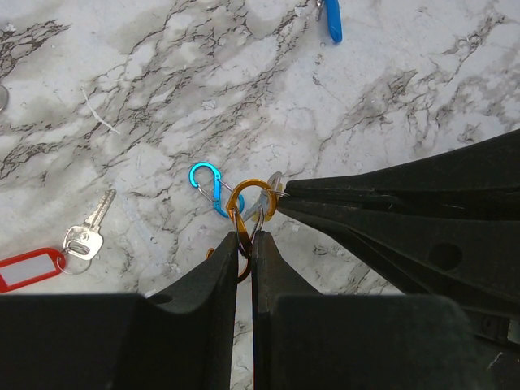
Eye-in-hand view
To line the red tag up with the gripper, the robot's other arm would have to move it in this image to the right.
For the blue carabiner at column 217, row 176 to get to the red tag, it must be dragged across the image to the left.
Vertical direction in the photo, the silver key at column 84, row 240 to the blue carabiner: up.
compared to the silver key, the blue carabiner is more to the right in this shot.
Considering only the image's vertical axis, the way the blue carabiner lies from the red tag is up.
